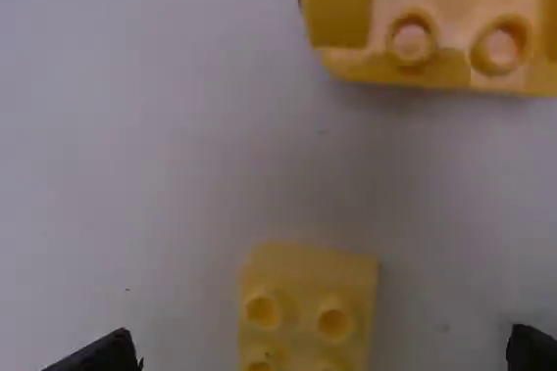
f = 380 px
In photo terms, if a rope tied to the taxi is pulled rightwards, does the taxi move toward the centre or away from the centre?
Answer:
away from the centre
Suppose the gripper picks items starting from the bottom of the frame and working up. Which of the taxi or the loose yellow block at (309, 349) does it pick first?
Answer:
the loose yellow block
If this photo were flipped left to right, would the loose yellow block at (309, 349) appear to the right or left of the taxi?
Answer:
right
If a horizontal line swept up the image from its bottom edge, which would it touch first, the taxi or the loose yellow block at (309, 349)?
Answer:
the loose yellow block
